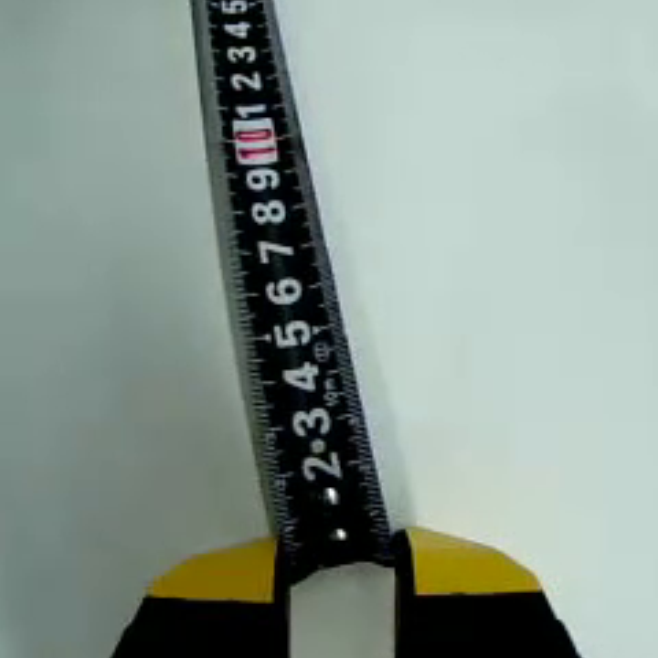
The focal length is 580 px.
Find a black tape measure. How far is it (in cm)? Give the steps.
Pixel: (300, 382)
Endpoints: (223, 245), (320, 223)
Span in the image = √((320 − 223)² + (245 − 223)²) = 99 px
Physical span ≈ 2.3 cm
Depth = focal length × physical span / span in the image = 580 × 2.3 / 99 = 13.5 cm
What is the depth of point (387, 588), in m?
0.12
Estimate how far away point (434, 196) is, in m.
0.15
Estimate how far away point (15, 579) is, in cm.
12.5
